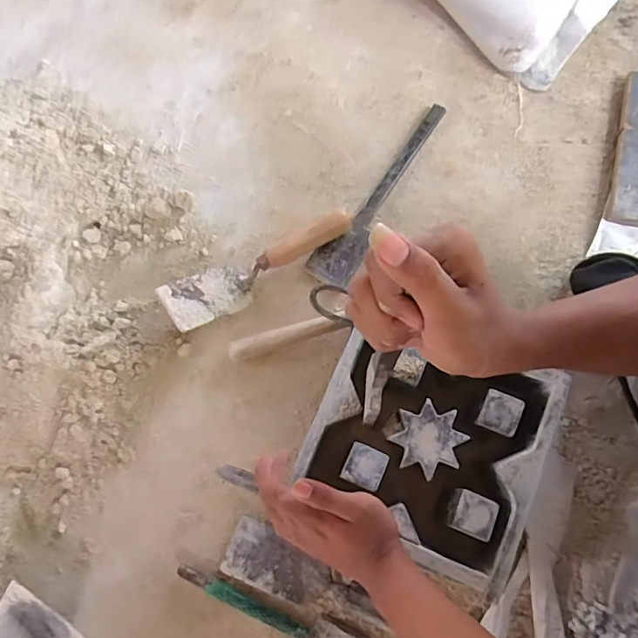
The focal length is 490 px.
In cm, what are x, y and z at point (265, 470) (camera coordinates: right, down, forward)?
(-4.8, 13.8, 44.0)

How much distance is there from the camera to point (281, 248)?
653 millimetres

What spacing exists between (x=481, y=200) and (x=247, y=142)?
0.359 meters

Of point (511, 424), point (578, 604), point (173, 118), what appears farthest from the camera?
point (173, 118)

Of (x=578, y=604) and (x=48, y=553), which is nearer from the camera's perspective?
(x=578, y=604)

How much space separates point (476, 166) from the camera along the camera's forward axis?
0.716 metres

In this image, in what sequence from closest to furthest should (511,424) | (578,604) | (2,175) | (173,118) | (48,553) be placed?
(511,424) → (578,604) → (48,553) → (2,175) → (173,118)

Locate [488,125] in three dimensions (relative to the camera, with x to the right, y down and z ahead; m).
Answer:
(0.256, -0.288, 0.733)

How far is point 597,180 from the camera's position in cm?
69.7

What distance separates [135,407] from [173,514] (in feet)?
0.483

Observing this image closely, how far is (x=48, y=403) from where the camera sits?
0.624 meters

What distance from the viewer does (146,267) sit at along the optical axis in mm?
712

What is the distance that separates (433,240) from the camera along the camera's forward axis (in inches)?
10.30

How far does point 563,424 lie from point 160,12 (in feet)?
2.898

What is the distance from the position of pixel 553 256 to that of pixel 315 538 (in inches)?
19.55

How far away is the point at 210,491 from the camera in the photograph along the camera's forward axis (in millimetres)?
613

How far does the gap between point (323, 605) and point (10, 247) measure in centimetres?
58.8

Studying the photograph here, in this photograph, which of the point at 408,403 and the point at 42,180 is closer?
the point at 408,403

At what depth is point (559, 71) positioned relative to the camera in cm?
74.2

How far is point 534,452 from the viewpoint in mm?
460

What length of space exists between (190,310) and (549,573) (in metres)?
0.542

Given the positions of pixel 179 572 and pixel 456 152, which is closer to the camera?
pixel 179 572

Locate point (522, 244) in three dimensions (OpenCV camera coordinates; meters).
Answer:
(0.286, -0.104, 0.669)
